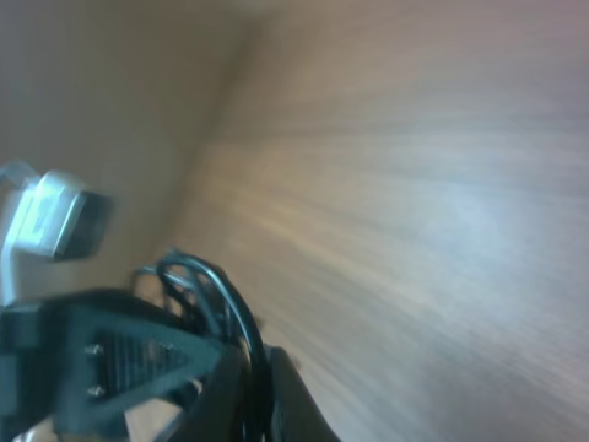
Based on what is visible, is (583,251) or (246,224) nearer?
(583,251)

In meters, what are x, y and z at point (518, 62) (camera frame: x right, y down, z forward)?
(0.165, -0.118, 0.309)

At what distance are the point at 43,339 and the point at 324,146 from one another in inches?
13.97

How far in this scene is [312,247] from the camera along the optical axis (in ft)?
1.383

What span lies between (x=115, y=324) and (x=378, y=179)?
0.880 ft

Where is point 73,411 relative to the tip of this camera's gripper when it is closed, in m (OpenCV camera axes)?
(-0.096, 0.056, 0.084)

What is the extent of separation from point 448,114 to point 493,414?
0.739 ft

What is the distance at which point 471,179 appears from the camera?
1.003ft

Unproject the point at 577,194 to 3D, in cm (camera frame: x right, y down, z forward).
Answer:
(16.6, -1.6, 24.9)

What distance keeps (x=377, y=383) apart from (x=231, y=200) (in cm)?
37.4

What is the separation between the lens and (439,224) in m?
0.314

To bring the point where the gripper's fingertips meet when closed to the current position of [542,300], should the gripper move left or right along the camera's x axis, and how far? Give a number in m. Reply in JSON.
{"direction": "right", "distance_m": 0.153}

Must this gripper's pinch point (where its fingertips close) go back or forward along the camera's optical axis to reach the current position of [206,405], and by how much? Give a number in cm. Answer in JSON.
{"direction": "back", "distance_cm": 3.1}

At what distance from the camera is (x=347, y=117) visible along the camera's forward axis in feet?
1.473

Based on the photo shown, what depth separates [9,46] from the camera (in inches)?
25.13

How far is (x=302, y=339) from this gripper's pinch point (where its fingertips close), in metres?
0.305

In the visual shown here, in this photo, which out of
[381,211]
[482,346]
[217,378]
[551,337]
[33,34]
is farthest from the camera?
[33,34]

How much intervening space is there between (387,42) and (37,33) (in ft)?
2.003

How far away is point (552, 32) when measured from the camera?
0.972 feet

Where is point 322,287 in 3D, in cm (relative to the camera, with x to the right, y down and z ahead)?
(2.6, 6.5, 39.0)

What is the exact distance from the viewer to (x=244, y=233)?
542 millimetres

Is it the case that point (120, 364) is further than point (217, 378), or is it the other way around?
point (120, 364)

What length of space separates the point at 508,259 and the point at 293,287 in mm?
213

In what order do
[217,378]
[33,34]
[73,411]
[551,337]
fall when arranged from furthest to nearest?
[33,34] > [551,337] > [73,411] > [217,378]

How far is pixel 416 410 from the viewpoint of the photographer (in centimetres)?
27.9

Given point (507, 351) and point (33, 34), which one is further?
point (33, 34)

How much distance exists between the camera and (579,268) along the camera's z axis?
0.775 feet
